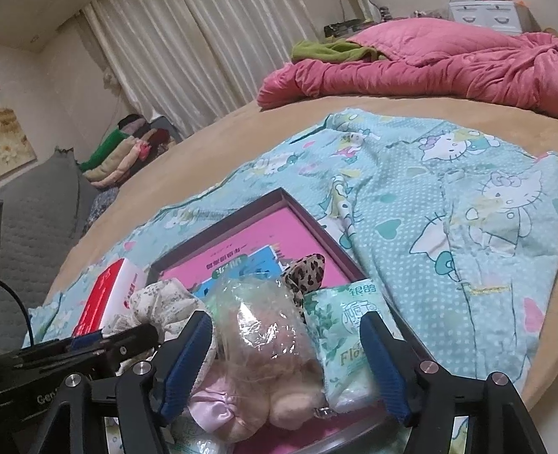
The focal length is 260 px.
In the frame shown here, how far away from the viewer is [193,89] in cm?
241.2

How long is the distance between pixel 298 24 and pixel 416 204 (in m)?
3.227

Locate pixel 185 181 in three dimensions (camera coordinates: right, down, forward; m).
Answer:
(-0.287, -0.144, 0.756)

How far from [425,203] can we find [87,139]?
3.065 m

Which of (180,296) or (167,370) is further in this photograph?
(180,296)

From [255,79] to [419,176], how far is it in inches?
112.31

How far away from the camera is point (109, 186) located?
167.0cm

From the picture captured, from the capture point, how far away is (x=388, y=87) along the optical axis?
578 millimetres

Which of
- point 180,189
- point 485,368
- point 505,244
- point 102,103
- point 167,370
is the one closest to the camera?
point 167,370

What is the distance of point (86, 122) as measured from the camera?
6.826 ft

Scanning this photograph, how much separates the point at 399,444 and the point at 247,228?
1.023ft

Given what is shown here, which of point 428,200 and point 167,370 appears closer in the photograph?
point 167,370

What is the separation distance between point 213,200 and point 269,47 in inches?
109.54

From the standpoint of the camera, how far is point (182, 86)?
2.359 metres

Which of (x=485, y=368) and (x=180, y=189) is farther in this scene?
(x=180, y=189)

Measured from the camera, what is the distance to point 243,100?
2654mm

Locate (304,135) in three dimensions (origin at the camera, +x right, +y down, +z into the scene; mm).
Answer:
(59, -218, 590)

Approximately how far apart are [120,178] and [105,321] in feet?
6.093

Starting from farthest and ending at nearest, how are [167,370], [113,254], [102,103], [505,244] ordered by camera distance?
[102,103]
[113,254]
[505,244]
[167,370]

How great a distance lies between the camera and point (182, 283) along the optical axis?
1.072 ft

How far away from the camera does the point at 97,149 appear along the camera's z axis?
1611 millimetres

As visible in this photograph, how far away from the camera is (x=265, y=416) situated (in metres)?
0.123

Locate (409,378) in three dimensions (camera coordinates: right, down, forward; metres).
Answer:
(0.043, 0.050, 0.068)
